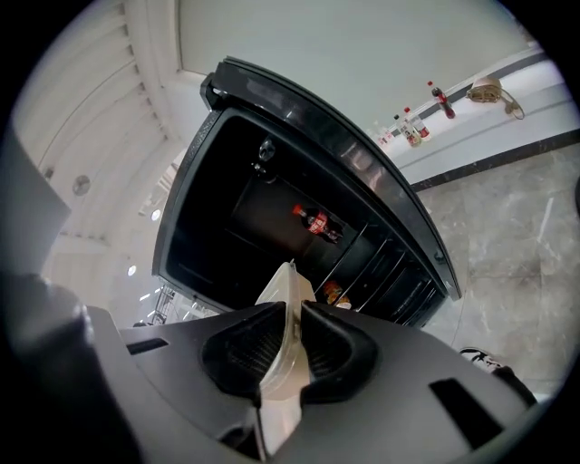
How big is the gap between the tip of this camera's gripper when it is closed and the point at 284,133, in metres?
0.219

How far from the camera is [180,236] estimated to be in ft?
0.820

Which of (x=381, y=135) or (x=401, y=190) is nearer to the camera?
(x=401, y=190)

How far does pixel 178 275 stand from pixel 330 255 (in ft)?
1.919

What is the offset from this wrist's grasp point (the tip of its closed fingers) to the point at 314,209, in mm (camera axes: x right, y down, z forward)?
(75, -119, 283)

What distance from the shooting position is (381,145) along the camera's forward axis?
1006mm

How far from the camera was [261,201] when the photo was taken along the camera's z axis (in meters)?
0.549

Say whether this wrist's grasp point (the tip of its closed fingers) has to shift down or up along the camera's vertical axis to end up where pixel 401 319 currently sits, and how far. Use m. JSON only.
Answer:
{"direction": "down", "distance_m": 0.402}

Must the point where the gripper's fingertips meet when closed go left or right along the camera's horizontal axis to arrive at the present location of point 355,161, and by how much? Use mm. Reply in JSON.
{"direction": "right", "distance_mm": 100}

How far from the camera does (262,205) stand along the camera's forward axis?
0.554 meters

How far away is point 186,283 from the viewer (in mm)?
266

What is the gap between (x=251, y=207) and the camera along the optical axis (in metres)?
0.554

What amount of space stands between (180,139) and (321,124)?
124.45 inches

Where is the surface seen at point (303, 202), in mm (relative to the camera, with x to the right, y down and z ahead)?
(49, -125, 560)

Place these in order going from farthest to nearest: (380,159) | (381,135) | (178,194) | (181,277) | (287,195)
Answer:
(381,135) > (287,195) > (181,277) > (178,194) > (380,159)

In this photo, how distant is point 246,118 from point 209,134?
0.214ft

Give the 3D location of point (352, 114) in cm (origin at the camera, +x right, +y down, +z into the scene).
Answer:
(54.1, -105.3, 93.7)

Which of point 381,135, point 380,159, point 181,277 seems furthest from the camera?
point 381,135

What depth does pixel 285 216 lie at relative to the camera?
22.64 inches

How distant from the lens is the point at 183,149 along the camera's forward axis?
2032mm

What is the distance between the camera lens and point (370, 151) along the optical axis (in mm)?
160

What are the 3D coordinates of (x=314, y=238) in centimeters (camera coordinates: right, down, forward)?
(10.7, 2.8, 61.4)

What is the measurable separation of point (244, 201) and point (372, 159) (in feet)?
1.603

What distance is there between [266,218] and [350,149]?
451 millimetres

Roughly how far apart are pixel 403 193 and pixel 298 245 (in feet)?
1.561

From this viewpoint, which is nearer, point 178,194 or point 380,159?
point 380,159
